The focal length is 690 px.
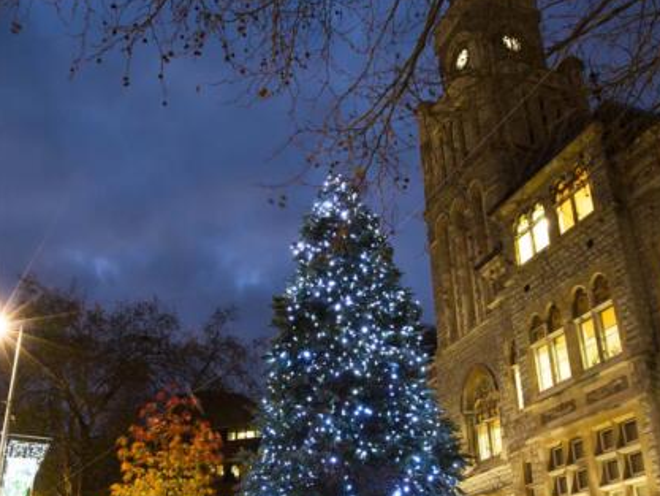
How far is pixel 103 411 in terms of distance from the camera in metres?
29.9

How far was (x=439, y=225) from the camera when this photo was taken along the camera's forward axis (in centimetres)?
2784

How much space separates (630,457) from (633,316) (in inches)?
138

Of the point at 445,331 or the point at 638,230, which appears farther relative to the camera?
the point at 445,331

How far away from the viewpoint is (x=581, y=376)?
62.2 feet

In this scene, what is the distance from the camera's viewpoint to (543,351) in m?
21.0

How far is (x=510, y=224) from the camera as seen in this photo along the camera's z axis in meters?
23.5

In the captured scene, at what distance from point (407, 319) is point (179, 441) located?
12.1 metres

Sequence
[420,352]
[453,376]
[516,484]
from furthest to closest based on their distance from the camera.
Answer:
[453,376], [516,484], [420,352]

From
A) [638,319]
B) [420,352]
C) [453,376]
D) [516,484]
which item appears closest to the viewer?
[420,352]

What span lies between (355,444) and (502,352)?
13061 millimetres

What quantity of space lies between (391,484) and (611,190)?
1186cm

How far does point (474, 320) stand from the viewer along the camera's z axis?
25.3 meters

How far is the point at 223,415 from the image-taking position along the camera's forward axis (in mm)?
69304

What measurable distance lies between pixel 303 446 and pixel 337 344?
187 cm

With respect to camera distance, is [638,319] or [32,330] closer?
[638,319]

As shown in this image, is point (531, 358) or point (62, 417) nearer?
point (531, 358)

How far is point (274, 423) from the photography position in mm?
11594

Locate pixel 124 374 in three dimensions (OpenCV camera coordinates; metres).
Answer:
(-9.29, 5.73, 30.13)

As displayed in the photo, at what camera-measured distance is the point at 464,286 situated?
26.2 m

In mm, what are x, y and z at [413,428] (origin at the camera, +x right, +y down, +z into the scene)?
(1402, 3071, 11577)

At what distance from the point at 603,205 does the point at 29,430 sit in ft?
79.0

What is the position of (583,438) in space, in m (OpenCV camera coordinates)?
(6.81, 5.19, 18.85)
